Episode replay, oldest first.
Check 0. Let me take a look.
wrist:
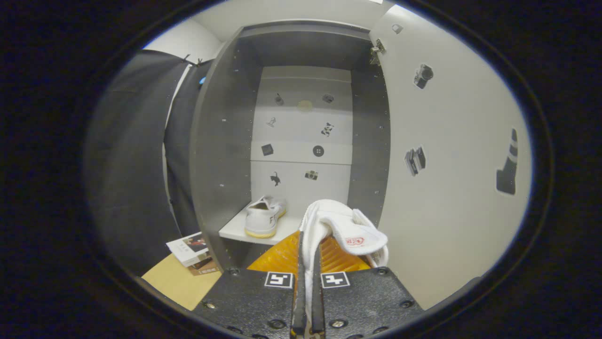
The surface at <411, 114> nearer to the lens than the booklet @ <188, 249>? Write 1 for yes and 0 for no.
1
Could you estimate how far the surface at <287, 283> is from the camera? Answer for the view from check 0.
The camera is 6.1 cm from the surface at <287, 283>.
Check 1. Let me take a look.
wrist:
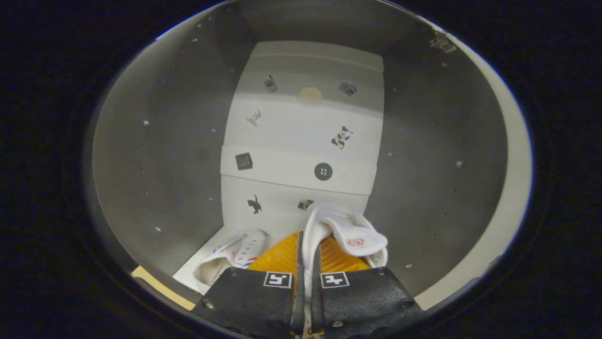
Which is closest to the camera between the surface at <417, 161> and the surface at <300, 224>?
Looks like the surface at <417, 161>.
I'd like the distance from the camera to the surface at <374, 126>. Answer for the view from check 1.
29.5 cm from the camera.
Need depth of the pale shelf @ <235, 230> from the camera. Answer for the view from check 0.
Roughly 29.4 cm from the viewpoint.
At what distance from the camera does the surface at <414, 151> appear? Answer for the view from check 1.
About 18.1 cm.
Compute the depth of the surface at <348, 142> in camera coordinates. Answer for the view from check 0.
49.4 cm or so.
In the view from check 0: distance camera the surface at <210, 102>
Approximately 22.0 cm.
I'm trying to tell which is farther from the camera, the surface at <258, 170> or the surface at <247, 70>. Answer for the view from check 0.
That's the surface at <258, 170>.
